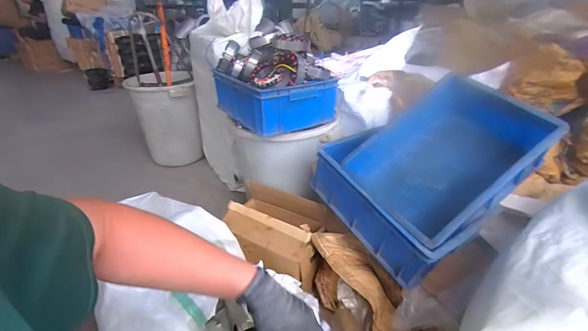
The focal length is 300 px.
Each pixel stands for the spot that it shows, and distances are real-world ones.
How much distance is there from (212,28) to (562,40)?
1.407 metres

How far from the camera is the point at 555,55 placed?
1171mm

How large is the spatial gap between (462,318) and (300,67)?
2.328 ft

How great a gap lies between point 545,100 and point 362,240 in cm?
121.7

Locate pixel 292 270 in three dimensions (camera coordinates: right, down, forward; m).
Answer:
(-0.006, 0.303, 0.868)

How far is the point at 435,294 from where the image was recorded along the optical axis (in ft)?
2.181

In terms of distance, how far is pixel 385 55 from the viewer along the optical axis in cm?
132.2

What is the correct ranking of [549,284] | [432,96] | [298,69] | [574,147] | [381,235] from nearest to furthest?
[549,284] < [381,235] < [432,96] < [298,69] < [574,147]

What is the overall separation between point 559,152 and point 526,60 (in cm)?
47.0

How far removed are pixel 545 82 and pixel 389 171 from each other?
979mm

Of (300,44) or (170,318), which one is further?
(300,44)

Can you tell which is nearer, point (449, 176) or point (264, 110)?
point (449, 176)

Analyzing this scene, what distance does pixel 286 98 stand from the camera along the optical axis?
0.858 meters

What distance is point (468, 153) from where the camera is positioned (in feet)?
2.465

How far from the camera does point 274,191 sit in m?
1.023

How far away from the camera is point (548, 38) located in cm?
123.2

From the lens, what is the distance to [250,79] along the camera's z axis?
0.906 meters

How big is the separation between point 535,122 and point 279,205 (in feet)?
2.426

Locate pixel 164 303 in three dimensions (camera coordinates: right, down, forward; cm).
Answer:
(-30.5, 32.7, 71.2)

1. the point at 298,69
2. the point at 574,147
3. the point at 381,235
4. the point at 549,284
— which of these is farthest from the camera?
the point at 574,147

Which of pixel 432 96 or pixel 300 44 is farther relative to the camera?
pixel 300 44

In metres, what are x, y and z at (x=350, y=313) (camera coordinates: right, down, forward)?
(0.147, 0.390, 0.790)

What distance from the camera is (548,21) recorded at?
1.356 metres
